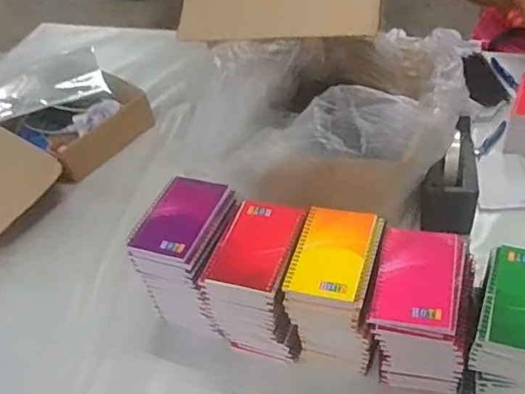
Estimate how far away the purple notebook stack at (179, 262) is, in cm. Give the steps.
Edge pixels: (187, 178), (173, 326)
Physical span ≈ 20.2 cm
Apparent span = sqrt((187 - 173)^2 + (326 - 178)^2) = 149 px
Focal length ≈ 550 px
Distance from the camera = focal length * physical span / apparent span = 550 * 20.2 / 149 = 74.6 cm
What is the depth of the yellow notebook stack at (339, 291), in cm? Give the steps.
Edge pixels: (337, 210), (323, 363)
Physical span ≈ 19.4 cm
Apparent span = sqrt((337 - 323)^2 + (363 - 210)^2) = 154 px
Distance from the camera = focal length * physical span / apparent span = 550 * 19.4 / 154 = 69.3 cm
